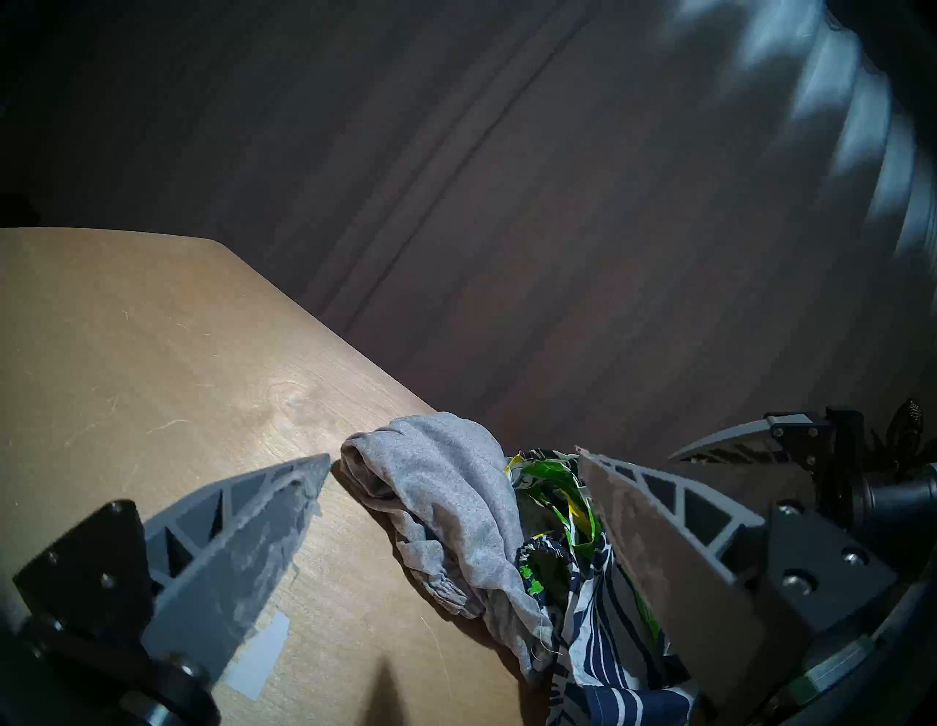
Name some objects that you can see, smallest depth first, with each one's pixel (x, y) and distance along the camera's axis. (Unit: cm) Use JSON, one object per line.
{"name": "white paper piece", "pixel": [248, 676], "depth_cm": 11.5}
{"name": "gray cloth garment", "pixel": [440, 480], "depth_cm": 25.6}

